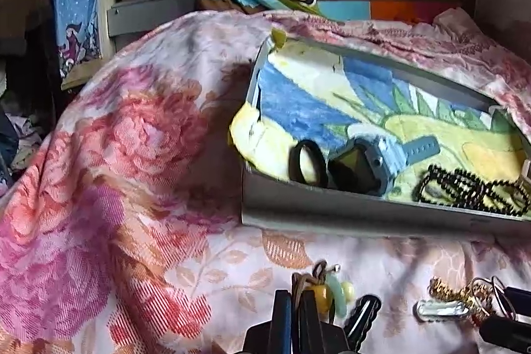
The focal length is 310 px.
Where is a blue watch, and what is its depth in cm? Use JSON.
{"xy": [368, 165], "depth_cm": 18.5}
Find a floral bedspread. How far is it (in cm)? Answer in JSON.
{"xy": [116, 266], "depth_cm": 14.0}
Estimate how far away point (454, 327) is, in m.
0.169
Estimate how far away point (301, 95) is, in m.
0.301
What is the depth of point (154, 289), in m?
0.132
